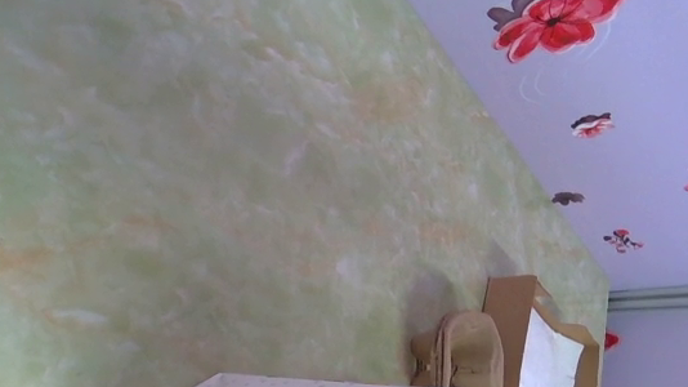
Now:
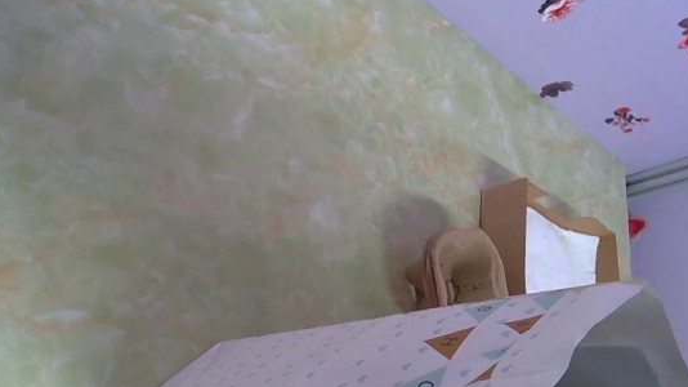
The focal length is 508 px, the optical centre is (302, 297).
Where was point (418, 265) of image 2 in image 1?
[426, 338]
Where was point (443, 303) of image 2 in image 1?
[448, 382]
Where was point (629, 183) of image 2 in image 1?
[611, 299]
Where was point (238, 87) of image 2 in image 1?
[297, 127]
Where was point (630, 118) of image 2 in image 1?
[626, 240]
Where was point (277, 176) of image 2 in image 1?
[314, 221]
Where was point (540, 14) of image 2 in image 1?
[572, 129]
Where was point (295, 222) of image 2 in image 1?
[322, 270]
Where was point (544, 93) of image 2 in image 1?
[556, 199]
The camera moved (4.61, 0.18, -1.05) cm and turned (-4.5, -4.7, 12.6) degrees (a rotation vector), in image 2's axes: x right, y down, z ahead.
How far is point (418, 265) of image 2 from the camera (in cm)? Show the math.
Same point in image 1: (426, 338)
Lens distortion: small
Corrected for the turn = (426, 338) rotated by (4.5, 4.7, -12.6) degrees = (472, 266)
Disparity in x = 472 - 418 = 54 px
Pixels from centre = 472 - 302 = 170 px
Depth = (focal length * move right - pixels from centre * move ahead) / disparity = (508 * 4.61 - 170 * (-1.05)) / 54 = (2341.88 - (-178.5)) / 54 = 2520.38 / 54 = 46.7 cm
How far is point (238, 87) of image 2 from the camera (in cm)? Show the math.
Same point in image 1: (297, 127)
Lens distortion: small
Corrected for the turn = (297, 127) rotated by (4.5, 4.7, -12.6) degrees = (296, 83)
Disparity in x = 296 - 238 = 58 px
Pixels from centre = 296 - 302 = -6 px
Depth = (focal length * move right - pixels from centre * move ahead) / disparity = (508 * 4.61 - (-6) * (-1.05)) / 58 = (2341.88 - 6.3) / 58 = 2335.58 / 58 = 40.3 cm
